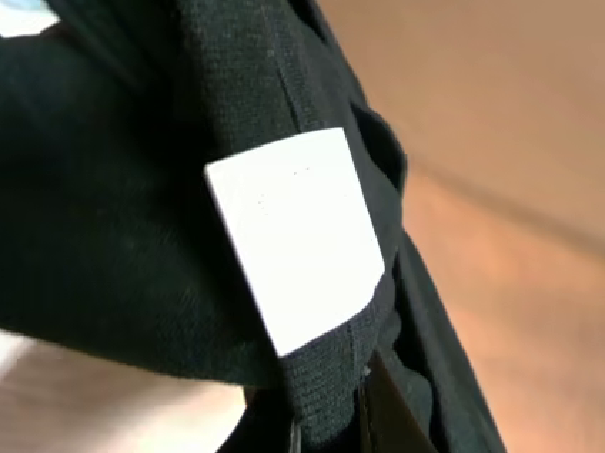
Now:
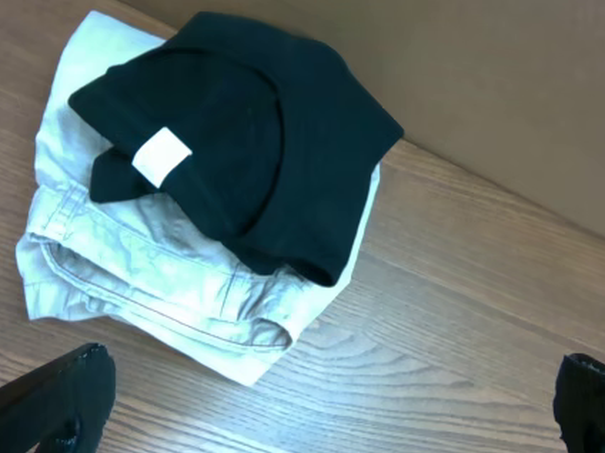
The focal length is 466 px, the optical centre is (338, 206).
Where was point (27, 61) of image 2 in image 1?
out of view
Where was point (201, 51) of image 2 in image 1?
out of view
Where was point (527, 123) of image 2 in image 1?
[384, 61]
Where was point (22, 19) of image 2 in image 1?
out of view
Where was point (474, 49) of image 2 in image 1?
out of view
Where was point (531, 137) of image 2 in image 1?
[395, 83]
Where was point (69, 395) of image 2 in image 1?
on the gripper
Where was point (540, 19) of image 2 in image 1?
out of view
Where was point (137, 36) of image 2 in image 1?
out of view
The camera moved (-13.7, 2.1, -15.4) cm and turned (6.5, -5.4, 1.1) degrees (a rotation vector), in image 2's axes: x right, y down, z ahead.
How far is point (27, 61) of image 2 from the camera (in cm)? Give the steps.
Match in image 1: out of view, so can't triangulate
Estimated depth ≈ 47.1 cm
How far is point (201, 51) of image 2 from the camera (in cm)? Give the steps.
Match in image 1: out of view, so can't triangulate
Estimated depth ≈ 35.1 cm
